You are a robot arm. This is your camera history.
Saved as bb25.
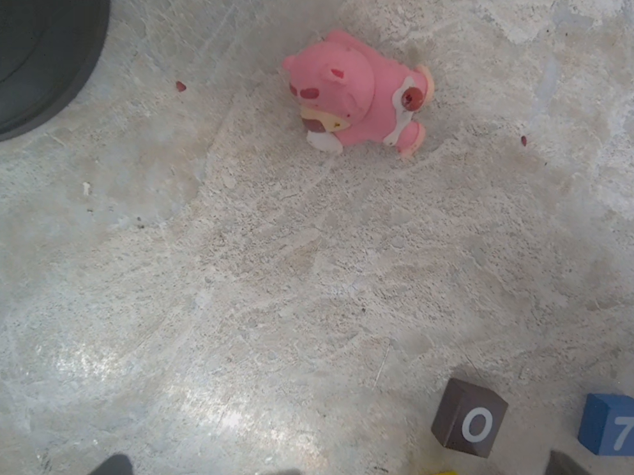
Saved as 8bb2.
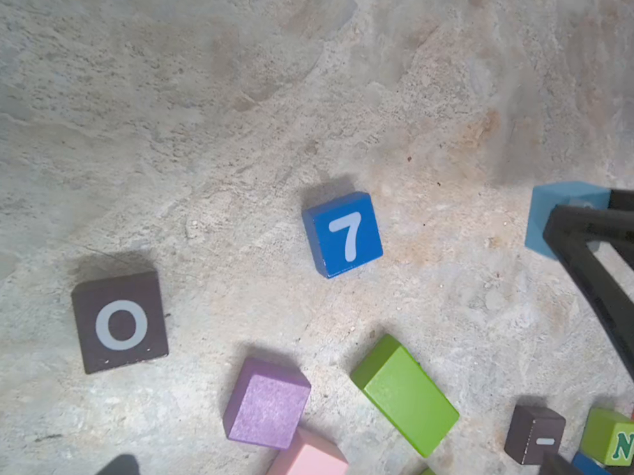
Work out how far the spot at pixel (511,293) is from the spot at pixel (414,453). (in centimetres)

around 10.1 cm

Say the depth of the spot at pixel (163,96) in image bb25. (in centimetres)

around 17.8 cm

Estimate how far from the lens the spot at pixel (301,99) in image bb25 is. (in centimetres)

around 16.4 cm

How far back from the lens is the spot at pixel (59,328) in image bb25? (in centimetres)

around 18.6 cm

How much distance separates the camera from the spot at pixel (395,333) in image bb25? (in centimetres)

around 21.5 cm

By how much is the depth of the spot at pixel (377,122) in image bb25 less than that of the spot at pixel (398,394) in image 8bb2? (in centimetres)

4.1 cm

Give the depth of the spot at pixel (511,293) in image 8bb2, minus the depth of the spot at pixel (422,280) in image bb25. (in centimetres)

3.3 cm

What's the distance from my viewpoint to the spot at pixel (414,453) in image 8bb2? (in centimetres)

around 23.9 cm

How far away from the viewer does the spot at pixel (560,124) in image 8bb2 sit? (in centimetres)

around 23.8 cm

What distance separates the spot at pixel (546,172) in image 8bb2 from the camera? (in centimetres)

around 24.1 cm

